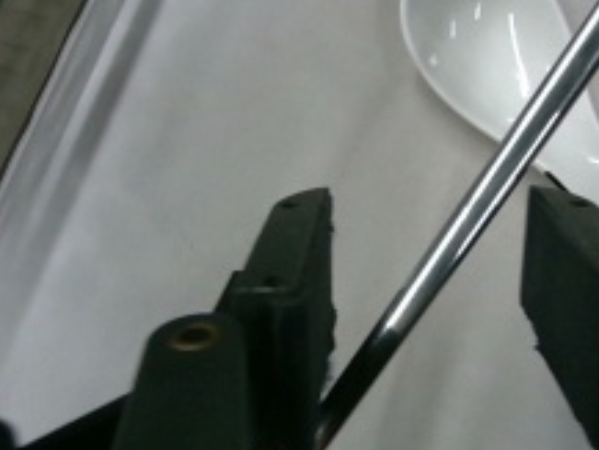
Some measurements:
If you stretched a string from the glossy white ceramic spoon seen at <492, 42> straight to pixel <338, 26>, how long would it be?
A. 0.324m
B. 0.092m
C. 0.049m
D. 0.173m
C

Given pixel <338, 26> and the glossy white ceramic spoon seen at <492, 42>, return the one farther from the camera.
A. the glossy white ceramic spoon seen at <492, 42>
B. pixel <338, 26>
B

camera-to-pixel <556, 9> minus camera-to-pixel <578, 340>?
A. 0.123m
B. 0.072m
B

